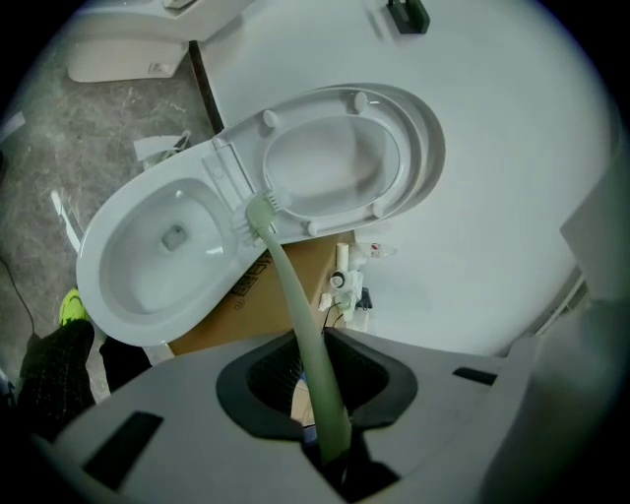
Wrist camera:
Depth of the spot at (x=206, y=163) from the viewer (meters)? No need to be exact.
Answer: Around 0.31 meters.
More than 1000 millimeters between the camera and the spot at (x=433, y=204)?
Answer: No.
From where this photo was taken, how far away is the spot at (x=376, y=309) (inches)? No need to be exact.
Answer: Around 39 inches.
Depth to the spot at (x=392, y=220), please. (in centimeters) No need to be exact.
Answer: Around 60 centimeters.
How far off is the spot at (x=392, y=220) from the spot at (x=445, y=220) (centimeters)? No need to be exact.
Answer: Around 24 centimeters.
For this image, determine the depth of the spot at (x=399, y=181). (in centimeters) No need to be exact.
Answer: Around 33 centimeters.
